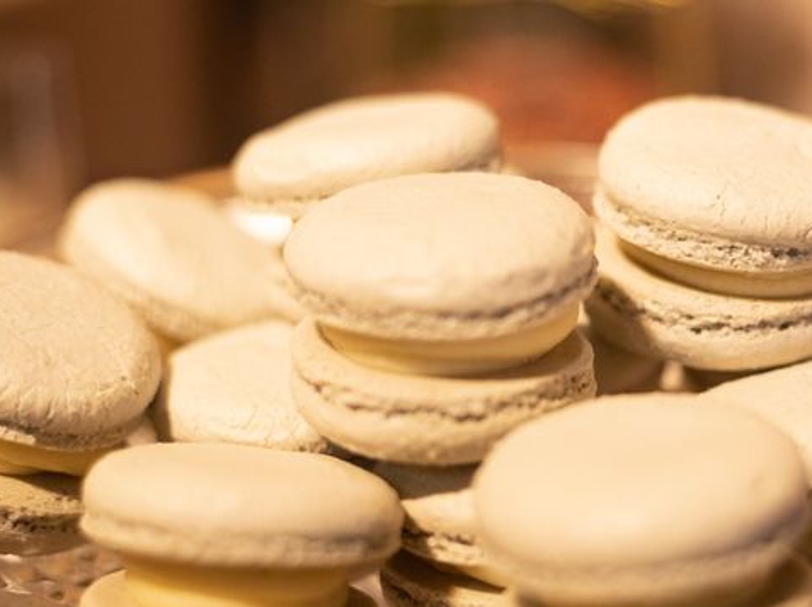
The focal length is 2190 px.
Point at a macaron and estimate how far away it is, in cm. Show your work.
Pixel: (642, 514)
Edge pixels: (482, 521), (806, 504)
Span in the image = √((806 − 482)² + (521 − 504)²) = 324 px
Real span ≈ 4.4 cm
Depth = focal length × real span ÷ span in the image = 2190 × 4.4 ÷ 324 = 29.7 cm
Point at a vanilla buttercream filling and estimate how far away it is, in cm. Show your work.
Pixel: (453, 351)
Edge pixels: (327, 340), (572, 330)
Span in the image = √((572 − 327)² + (340 − 330)²) = 245 px
Real span ≈ 3.6 cm
Depth = focal length × real span ÷ span in the image = 2190 × 3.6 ÷ 245 = 32.2 cm
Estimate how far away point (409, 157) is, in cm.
37.1
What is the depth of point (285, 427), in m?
0.350
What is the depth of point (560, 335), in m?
0.332
